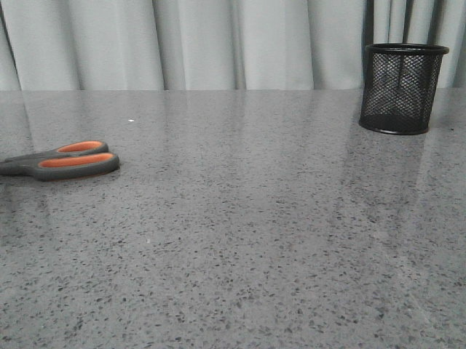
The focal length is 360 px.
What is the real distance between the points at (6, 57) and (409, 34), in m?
0.741
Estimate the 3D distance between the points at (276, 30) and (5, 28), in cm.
48.0
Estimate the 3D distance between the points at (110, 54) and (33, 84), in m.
0.152
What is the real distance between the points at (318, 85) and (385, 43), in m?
0.140
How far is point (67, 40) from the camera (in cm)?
64.7
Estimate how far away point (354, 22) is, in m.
0.659
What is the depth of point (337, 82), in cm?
70.8
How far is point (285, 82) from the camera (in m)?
0.666
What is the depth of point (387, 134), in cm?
42.8
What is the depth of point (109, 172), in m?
0.327
